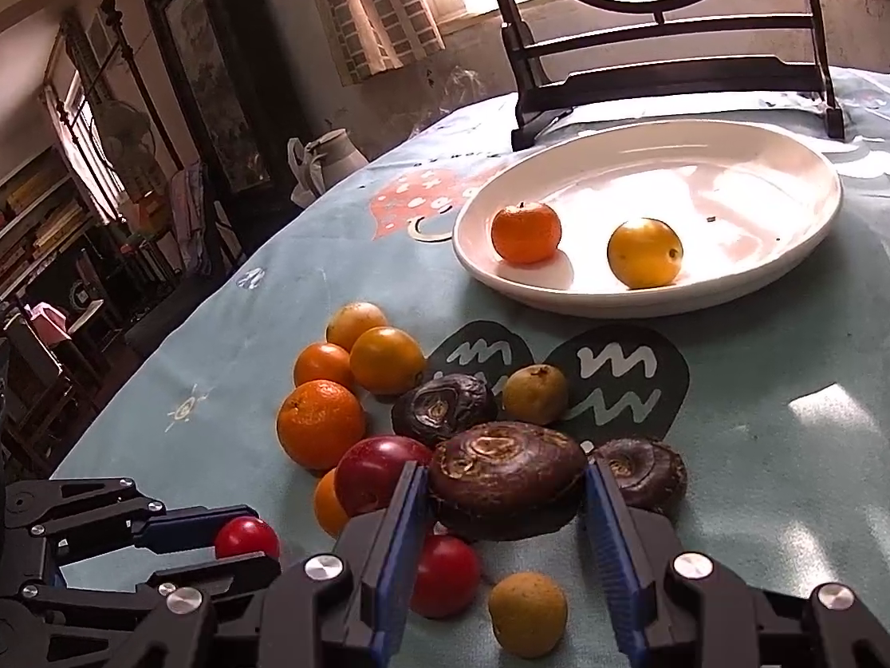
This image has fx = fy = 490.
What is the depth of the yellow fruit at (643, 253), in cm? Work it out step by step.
True size: about 3.8 cm
Edge pixels: (607, 253), (683, 253)
Size in pixels = 683 - 607 = 76 px
Depth = focal length * true size / size in pixels = 490 * 3.8 / 76 = 24.5 cm
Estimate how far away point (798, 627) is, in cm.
6.1
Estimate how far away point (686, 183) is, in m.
0.334
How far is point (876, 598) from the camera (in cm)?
10.6
